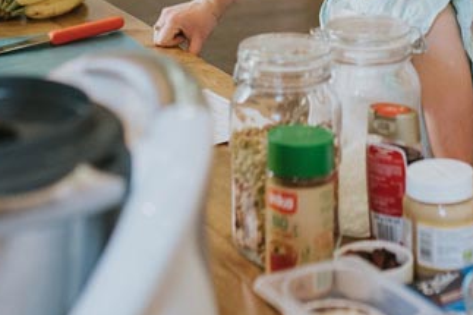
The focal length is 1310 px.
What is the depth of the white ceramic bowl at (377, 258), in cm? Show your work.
Edges: (338, 248), (413, 279)
Actual size ≈ 7.6 cm
Size in pixels = √((413 - 338)² + (279 - 248)²) = 81 px
Depth = focal length · actual size / size in pixels = 1310 · 7.6 / 81 = 122.9 cm
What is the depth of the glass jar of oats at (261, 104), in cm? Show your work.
Edges: (264, 33), (262, 266)
Actual size ≈ 23.4 cm
Size in pixels = √((264 - 262)² + (266 - 33)²) = 233 px
Depth = focal length · actual size / size in pixels = 1310 · 23.4 / 233 = 131.6 cm
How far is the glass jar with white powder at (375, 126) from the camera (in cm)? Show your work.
Edges: (367, 17), (386, 239)
Actual size ≈ 23.7 cm
Size in pixels = √((386 - 367)² + (239 - 17)²) = 223 px
Depth = focal length · actual size / size in pixels = 1310 · 23.7 / 223 = 139.2 cm
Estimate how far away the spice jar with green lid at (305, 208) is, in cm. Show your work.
Edges: (298, 124), (298, 266)
Actual size ≈ 13.1 cm
Size in pixels = 266 - 124 = 142 px
Depth = focal length · actual size / size in pixels = 1310 · 13.1 / 142 = 120.9 cm
